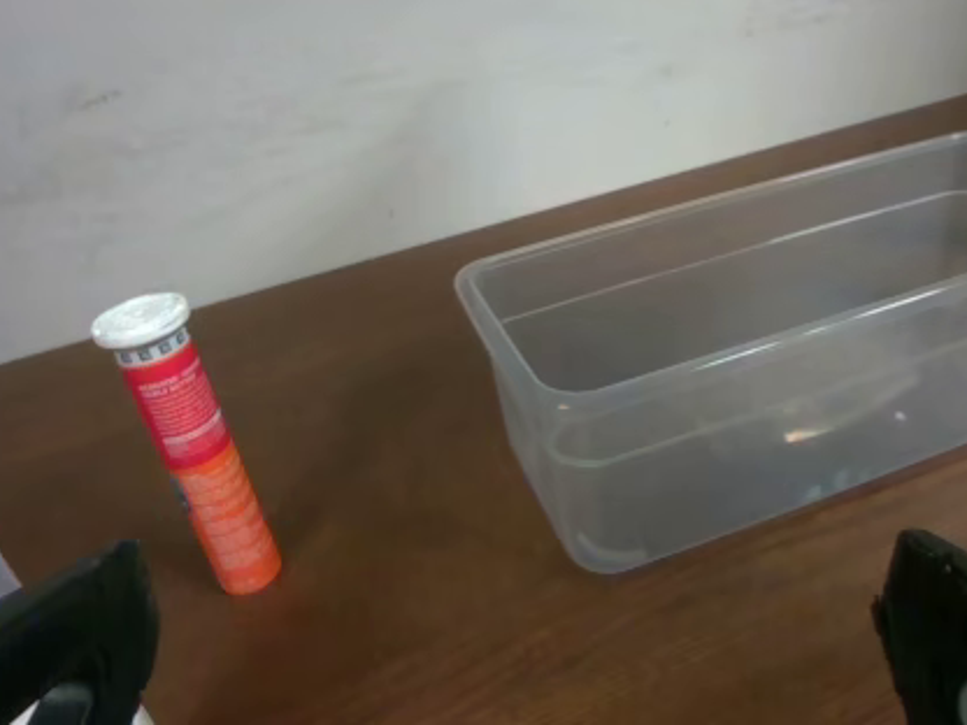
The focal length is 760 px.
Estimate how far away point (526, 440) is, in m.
0.331
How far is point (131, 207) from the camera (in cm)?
57.3
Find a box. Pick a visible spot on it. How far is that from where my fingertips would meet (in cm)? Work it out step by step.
Where the fingertips would meet: pixel (517, 576), depth ≈ 9.5 cm
Box: pixel (758, 342), depth ≈ 27.9 cm
Forward = object depth − fingertip depth = 27.9 − 9.5 = 18.4 cm
Right of the fingertips ≈ 8.7 cm
Down from the fingertips ≈ -2.1 cm
Straight-line distance = √(forward² + right² + down²) = √(18.4² + 8.7² + (-2.1)²) = 20.5 cm
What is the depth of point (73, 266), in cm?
57.5
